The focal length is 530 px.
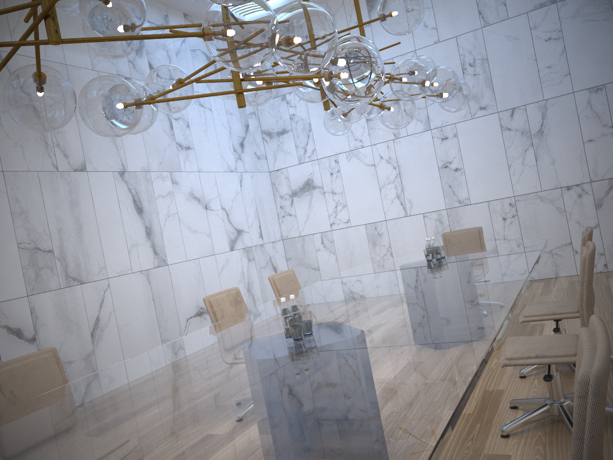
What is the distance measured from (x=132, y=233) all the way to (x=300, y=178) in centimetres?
359

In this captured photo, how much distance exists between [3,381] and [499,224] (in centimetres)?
684

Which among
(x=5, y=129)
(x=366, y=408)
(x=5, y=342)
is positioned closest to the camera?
(x=366, y=408)

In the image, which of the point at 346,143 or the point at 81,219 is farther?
the point at 346,143

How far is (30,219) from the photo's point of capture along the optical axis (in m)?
5.39

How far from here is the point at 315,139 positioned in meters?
9.13

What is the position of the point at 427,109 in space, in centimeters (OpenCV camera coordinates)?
(187, -186, 822)

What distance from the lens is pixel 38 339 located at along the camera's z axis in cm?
524

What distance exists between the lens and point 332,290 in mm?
4376

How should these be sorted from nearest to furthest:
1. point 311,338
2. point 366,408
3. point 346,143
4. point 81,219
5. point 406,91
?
point 366,408 → point 311,338 → point 406,91 → point 81,219 → point 346,143

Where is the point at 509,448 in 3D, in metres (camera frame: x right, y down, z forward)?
(1.10, 1.19, 2.88)

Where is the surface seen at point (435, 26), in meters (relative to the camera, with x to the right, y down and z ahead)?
(1.95, -3.08, 8.03)

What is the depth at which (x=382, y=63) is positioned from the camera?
90.8 inches

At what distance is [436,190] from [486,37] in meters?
2.33

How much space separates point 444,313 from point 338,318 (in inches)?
25.9

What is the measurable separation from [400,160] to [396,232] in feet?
3.83

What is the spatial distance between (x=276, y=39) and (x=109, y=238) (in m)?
4.85

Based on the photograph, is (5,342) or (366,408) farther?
(5,342)

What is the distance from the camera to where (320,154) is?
9.12 m

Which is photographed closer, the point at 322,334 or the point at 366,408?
the point at 366,408

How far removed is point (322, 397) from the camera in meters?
1.73

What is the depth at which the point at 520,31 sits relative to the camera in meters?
7.50

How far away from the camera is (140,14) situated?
7.77ft
